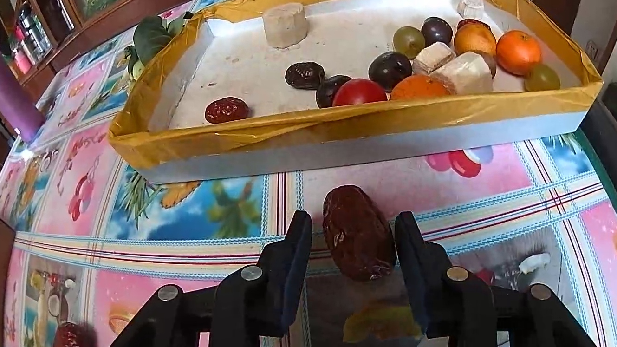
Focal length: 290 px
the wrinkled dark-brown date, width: 2.6 cm.
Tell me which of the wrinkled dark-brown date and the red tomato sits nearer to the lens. The wrinkled dark-brown date.
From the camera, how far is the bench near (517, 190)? 13.0 cm.
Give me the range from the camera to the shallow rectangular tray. 11.4 cm.
